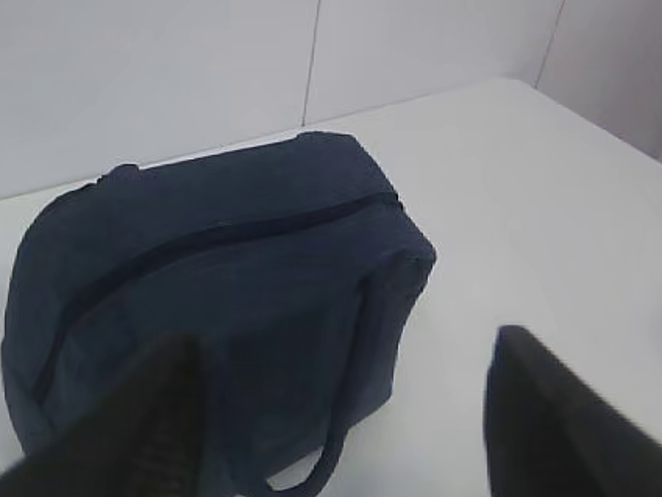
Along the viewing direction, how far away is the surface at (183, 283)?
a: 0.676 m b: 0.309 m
b: 0.309 m
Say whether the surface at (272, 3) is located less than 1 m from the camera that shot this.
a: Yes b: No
a: Yes
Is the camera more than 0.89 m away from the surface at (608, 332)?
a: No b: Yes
a: No
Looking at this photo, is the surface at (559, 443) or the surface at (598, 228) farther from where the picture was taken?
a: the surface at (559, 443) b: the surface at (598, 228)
b: the surface at (598, 228)
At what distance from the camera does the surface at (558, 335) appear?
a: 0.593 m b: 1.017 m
a: 0.593 m
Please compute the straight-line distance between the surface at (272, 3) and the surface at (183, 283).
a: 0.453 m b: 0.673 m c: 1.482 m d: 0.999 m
a: 0.453 m
